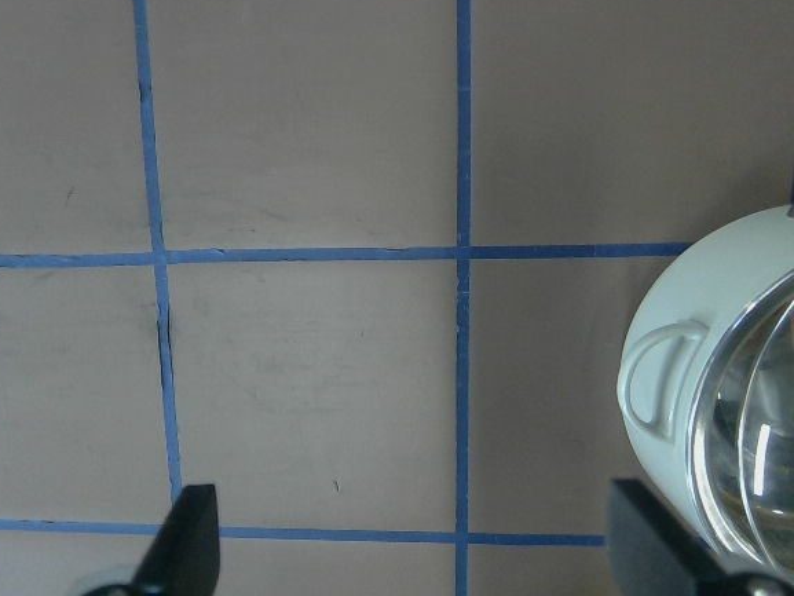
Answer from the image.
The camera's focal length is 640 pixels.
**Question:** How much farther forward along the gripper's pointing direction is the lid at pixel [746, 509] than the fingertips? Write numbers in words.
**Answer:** Two hundred forty-two millimetres

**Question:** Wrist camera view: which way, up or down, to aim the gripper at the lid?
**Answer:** Down

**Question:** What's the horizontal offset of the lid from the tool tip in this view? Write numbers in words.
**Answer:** Two hundred forty-two millimetres to the right

